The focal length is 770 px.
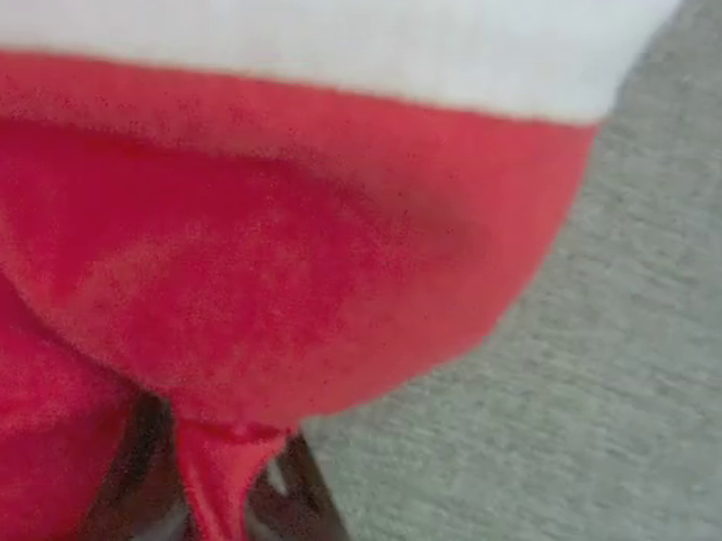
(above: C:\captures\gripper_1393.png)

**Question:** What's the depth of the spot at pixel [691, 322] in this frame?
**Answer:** 119 mm

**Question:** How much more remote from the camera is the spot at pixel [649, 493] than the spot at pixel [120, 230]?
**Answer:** 25 mm

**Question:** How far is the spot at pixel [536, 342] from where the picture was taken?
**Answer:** 114 mm

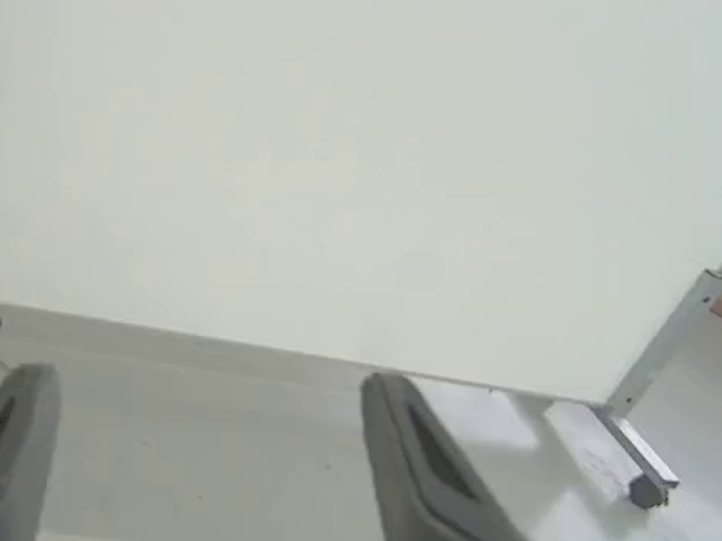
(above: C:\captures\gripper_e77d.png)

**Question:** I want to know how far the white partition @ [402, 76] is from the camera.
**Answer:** 1003 mm

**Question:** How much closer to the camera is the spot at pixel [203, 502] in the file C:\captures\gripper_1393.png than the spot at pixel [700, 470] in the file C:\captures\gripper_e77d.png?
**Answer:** 1487 mm

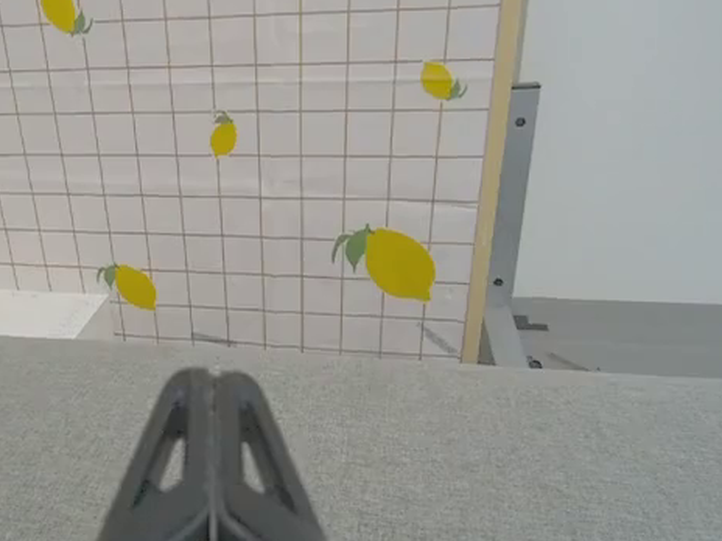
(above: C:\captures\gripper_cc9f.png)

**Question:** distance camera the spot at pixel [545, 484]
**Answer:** 341 mm

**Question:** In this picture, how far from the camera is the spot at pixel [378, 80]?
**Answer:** 851 mm

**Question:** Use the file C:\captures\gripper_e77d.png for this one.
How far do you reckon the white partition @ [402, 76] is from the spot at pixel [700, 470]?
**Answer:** 1005 mm

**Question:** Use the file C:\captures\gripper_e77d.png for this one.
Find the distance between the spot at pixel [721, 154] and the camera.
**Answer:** 1222 mm

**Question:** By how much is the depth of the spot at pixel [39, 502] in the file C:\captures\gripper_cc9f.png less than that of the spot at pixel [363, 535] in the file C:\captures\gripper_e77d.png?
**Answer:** 699 mm

